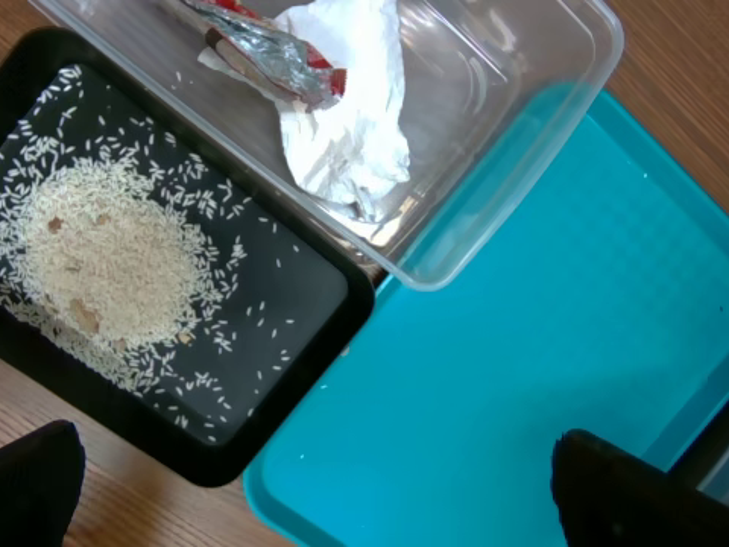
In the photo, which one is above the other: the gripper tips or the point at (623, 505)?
The gripper tips
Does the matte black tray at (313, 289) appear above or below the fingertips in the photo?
Above
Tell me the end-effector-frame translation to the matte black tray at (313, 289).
Left 5 millimetres, then down 98 millimetres, then forward 253 millimetres
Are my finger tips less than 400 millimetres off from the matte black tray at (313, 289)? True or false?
True
